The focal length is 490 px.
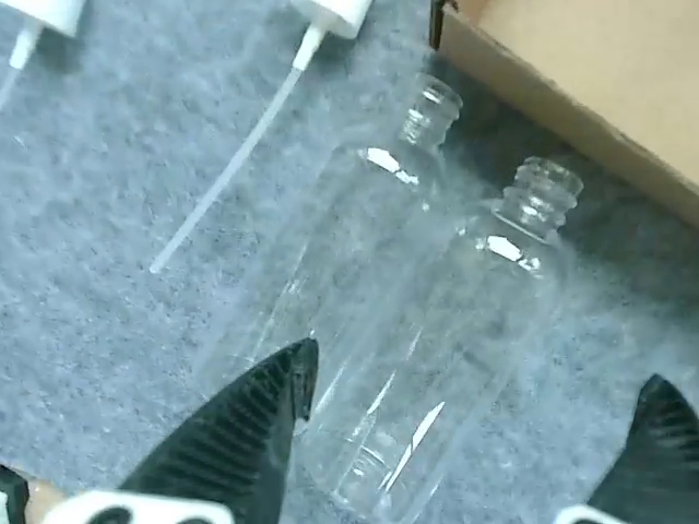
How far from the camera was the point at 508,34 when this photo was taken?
15.5 centimetres

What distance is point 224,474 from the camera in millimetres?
82

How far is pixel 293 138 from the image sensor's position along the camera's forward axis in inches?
6.64

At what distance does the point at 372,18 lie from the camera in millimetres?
162

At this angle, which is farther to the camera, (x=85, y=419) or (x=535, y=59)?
(x=85, y=419)

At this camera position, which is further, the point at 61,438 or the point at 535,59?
the point at 61,438

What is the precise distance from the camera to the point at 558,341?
0.163 metres

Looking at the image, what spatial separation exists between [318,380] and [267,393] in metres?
0.073

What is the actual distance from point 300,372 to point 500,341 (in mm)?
78

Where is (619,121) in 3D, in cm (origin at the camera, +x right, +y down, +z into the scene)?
(8.0, -4.4, 15.4)

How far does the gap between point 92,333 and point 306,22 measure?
0.447 ft

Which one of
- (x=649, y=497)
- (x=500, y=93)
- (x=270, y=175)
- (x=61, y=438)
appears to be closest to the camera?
(x=649, y=497)

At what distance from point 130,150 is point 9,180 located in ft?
0.166

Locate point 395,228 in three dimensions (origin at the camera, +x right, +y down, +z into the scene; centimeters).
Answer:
(1.2, -1.1, 16.6)

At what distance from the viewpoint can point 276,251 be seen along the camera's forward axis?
173mm

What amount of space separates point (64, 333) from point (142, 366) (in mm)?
33

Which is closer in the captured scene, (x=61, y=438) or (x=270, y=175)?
(x=270, y=175)

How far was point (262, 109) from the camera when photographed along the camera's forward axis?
16.9 cm

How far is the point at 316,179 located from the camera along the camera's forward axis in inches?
6.65

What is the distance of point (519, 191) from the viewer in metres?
0.147

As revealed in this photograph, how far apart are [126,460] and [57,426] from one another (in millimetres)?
30

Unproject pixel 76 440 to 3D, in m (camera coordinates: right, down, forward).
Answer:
(-0.110, 0.069, 0.190)

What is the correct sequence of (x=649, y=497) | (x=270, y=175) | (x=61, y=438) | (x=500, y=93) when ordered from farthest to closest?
(x=61, y=438), (x=270, y=175), (x=500, y=93), (x=649, y=497)
